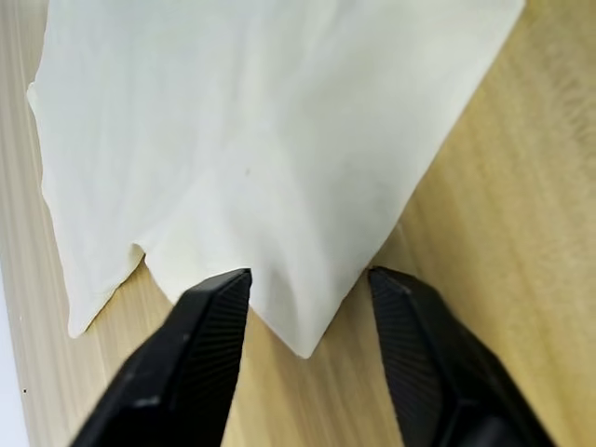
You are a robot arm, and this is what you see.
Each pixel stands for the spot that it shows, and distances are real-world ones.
line length point x=144, y=296 to point x=547, y=96 - 0.22 metres
nearer the camera, point x=317, y=433 or point x=489, y=241 - point x=489, y=241
point x=345, y=427 depth (from camera) - 0.11 metres
